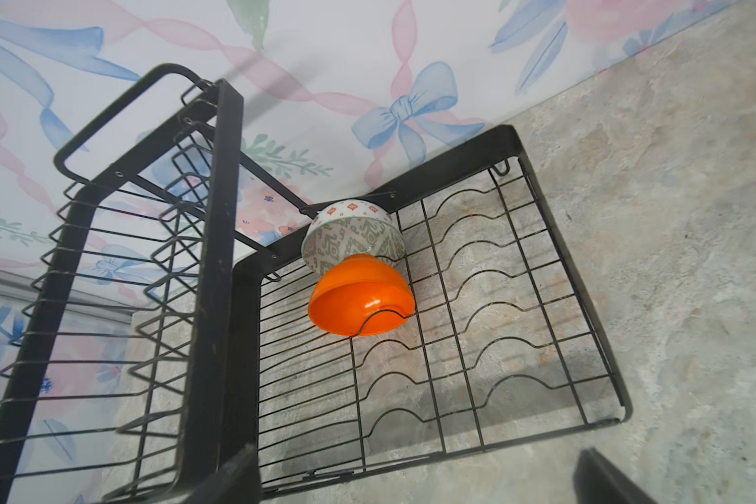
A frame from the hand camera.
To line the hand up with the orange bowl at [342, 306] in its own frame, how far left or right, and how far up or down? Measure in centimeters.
8.1 centimeters to the left, 10.7 centimeters down

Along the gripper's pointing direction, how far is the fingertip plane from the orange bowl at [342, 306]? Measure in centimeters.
Approx. 26.2 centimeters

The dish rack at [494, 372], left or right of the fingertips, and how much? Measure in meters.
0.079 meters to the right

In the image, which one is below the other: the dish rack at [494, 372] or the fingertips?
The fingertips

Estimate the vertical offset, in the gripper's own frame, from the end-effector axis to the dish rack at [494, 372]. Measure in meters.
0.136 meters down

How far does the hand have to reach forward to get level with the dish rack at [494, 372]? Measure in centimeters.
Approx. 19.1 centimeters

